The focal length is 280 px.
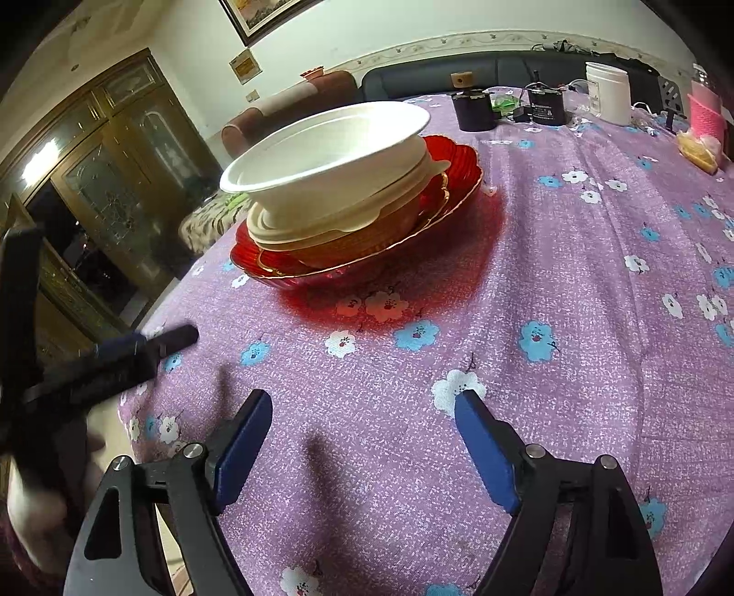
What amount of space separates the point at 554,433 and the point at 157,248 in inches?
128.47

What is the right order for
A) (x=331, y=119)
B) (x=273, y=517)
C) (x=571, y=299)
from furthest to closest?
(x=331, y=119), (x=571, y=299), (x=273, y=517)

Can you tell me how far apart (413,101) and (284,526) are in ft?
2.553

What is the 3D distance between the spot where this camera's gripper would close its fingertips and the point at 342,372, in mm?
24

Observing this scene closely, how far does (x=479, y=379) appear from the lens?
0.392ft

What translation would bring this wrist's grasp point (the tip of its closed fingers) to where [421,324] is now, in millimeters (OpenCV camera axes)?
(31, -32, 24)

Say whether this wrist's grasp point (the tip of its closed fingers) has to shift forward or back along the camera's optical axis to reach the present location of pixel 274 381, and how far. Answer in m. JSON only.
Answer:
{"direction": "forward", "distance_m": 0.030}

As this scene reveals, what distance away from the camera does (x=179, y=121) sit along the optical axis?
6.716 feet

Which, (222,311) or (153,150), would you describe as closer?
(222,311)

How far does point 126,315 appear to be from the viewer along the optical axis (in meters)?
2.454

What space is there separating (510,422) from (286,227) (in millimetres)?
155

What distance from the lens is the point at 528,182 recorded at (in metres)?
0.199

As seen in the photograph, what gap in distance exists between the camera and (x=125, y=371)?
97mm

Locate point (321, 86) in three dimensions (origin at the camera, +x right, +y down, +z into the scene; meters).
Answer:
(-0.241, -1.330, 1.217)

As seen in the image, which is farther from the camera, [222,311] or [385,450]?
[222,311]

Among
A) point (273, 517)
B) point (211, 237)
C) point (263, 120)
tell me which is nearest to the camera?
point (273, 517)

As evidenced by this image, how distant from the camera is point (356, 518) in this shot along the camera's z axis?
9.7 cm

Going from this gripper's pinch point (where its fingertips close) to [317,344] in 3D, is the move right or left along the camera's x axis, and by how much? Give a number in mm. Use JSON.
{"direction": "left", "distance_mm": 28}

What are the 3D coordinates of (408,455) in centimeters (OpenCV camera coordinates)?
(2.0, 6.0, 11.0)

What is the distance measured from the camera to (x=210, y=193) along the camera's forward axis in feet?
8.696

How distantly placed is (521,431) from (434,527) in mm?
54

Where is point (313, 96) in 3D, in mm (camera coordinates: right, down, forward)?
(-276, -1220, 1194)

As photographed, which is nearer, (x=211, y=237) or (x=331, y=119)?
(x=331, y=119)

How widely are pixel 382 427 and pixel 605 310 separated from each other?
13.5cm

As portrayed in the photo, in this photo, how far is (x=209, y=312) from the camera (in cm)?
23.8

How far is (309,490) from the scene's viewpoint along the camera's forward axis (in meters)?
0.111

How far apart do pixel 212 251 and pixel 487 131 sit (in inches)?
15.97
